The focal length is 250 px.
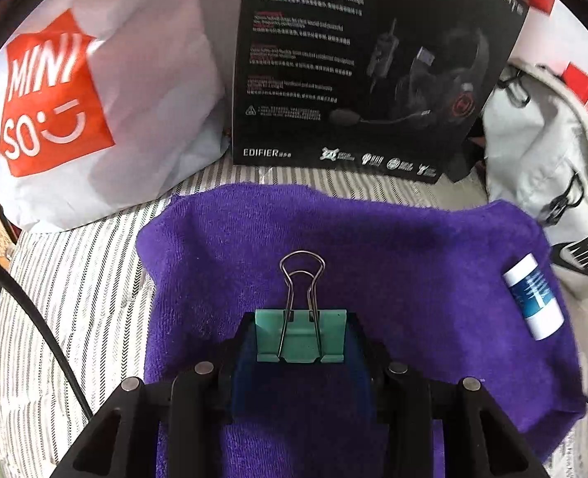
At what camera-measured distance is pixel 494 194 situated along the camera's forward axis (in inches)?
9.22

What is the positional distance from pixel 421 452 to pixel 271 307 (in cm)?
10.9

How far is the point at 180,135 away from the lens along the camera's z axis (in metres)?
0.150

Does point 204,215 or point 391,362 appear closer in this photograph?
point 391,362

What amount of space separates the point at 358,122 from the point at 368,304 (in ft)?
0.446

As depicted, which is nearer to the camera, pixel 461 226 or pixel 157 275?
pixel 157 275

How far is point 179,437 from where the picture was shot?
43mm

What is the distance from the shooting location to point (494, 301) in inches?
6.24

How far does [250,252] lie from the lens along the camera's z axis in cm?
14.5

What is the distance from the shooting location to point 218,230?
0.138m

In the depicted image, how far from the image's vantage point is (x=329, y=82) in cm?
15.1

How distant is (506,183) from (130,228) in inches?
14.47

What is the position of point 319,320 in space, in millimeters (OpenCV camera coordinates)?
(12, 37, 111)

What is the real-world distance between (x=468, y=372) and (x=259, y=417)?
0.139 meters

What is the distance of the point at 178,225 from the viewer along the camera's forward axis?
0.123 meters

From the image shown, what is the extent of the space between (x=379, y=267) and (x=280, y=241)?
0.221 feet

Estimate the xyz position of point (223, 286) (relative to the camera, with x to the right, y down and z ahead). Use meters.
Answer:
(-0.039, 0.026, 0.134)

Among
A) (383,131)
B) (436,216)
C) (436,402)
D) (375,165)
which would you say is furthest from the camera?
(375,165)

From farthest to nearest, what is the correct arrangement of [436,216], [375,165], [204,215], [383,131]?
[375,165] > [383,131] > [436,216] > [204,215]

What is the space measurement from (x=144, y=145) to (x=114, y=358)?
0.127 m

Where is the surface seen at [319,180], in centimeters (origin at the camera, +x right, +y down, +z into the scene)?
(2.1, -5.0, 21.4)

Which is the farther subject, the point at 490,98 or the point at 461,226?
the point at 490,98

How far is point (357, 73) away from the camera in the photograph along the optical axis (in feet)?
0.477
